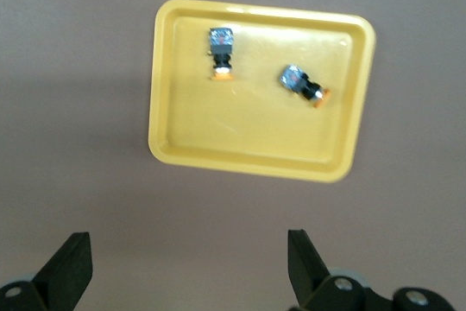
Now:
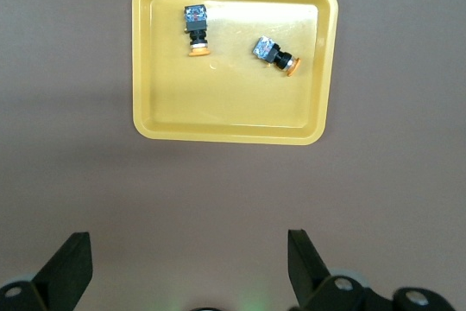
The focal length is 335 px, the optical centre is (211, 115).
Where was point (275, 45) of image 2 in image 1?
[304, 74]
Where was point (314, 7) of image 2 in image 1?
[348, 36]
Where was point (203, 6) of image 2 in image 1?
[229, 29]
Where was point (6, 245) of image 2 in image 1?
[10, 258]
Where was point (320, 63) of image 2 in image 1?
[351, 96]
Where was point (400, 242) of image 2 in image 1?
hidden
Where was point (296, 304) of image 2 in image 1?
on the gripper
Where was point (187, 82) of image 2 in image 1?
[207, 106]
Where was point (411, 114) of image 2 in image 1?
[446, 157]
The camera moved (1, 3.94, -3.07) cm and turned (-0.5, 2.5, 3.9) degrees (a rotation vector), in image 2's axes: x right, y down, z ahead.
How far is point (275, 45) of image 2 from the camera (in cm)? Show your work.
Match in image 1: (304, 74)
Lens distortion: small
Without the rotation = (304, 74) rotated by (0.5, -2.5, -3.9) degrees = (285, 66)
Parallax in y = 66 - 45 = 21 px
Pixels from centre = 66 - 115 = -49 px
Depth = (focal length * move down - pixels from centre * move ahead) / parallax = (335 * 3.94 - (-49) * (-3.07)) / 21 = (1319.9 - 150.43) / 21 = 1169.47 / 21 = 55.7 cm
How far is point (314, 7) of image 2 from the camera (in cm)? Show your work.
Match in image 1: (348, 36)
Lens distortion: small
Without the rotation = (348, 36) rotated by (0.5, -2.5, -3.9) degrees = (326, 26)
Parallax in y = 26 - 7 = 19 px
Pixels from centre = 26 - 115 = -89 px
Depth = (focal length * move down - pixels from centre * move ahead) / parallax = (335 * 3.94 - (-89) * (-3.07)) / 19 = (1319.9 - 273.23) / 19 = 1046.67 / 19 = 55.1 cm
